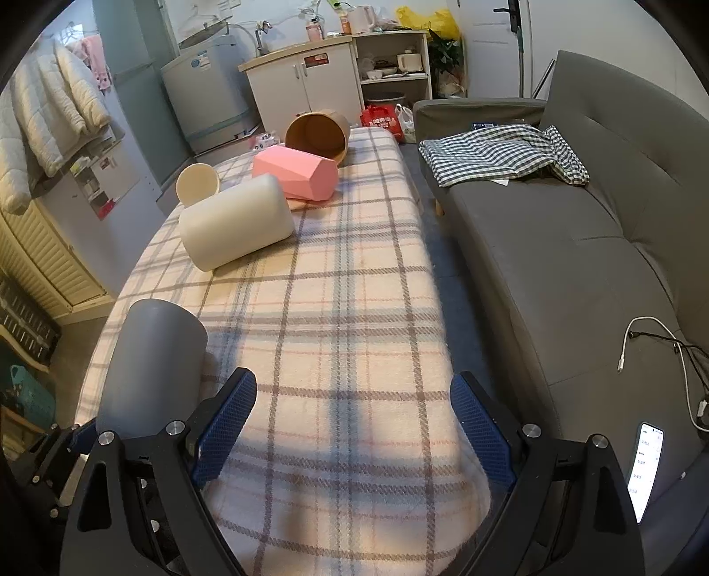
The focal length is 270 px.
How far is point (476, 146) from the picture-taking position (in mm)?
703

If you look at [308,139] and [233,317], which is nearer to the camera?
[233,317]

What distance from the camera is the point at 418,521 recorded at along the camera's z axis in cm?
10.6

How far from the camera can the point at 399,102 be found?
1.517 metres

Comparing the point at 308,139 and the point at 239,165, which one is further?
the point at 239,165

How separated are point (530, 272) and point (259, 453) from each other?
1.661ft

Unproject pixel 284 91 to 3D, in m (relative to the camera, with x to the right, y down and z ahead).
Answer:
(-0.462, -1.368, 1.379)

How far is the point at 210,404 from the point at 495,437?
0.313 ft

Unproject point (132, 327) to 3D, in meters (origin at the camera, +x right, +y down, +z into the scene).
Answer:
(-0.148, 0.020, 0.136)

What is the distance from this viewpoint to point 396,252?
22.8cm

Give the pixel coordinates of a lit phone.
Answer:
(644, 469)

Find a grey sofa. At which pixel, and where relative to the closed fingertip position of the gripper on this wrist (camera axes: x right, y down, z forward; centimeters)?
[575, 266], offset (44.6, -10.0, 28.6)

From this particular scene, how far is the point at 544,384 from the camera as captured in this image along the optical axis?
314 mm

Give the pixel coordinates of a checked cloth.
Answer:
[501,155]

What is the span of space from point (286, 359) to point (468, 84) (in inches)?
88.33

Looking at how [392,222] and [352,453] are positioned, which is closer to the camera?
[352,453]

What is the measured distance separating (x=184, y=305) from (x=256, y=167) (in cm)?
18.3

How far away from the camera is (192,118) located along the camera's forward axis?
1.342 m

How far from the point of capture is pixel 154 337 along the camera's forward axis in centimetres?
13.8

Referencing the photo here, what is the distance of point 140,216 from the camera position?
109.4 cm
